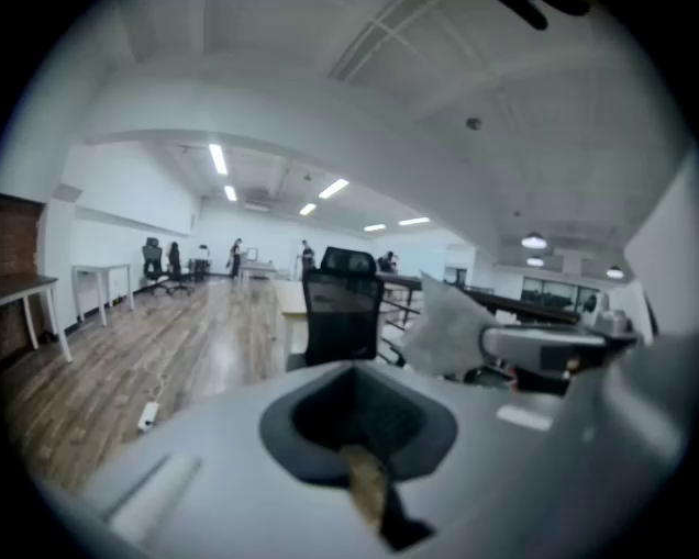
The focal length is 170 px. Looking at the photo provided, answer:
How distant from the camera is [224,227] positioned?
484.2 cm

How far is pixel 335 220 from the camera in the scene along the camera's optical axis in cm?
624.5

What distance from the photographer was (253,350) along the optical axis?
1.565 m

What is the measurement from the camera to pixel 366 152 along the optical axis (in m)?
1.661

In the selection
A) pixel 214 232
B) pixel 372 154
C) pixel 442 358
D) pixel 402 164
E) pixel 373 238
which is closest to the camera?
pixel 442 358

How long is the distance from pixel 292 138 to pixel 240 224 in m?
5.079

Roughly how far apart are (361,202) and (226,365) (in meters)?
5.127

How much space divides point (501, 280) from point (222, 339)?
7.998m

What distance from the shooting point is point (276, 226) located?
563.1 centimetres

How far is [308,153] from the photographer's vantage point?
54.87 inches

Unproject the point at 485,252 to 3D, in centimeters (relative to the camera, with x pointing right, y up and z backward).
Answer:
(411.8, 83.9, -414.0)

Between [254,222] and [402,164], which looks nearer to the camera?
[402,164]

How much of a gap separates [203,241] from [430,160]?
674.5 centimetres

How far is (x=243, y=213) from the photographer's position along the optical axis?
506.7 centimetres

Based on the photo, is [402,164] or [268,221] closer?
[402,164]

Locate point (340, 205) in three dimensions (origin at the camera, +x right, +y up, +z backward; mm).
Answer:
(-322, 2537, -5376)

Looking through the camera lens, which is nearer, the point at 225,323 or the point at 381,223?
the point at 225,323

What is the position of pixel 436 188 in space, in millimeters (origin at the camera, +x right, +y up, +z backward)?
(1430, 1500, -2316)

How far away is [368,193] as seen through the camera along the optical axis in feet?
14.201

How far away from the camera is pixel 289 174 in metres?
3.804

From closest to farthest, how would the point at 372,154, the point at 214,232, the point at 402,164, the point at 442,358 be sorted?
the point at 442,358 < the point at 372,154 < the point at 402,164 < the point at 214,232

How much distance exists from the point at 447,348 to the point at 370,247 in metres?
7.051

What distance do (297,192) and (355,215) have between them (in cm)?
223.5
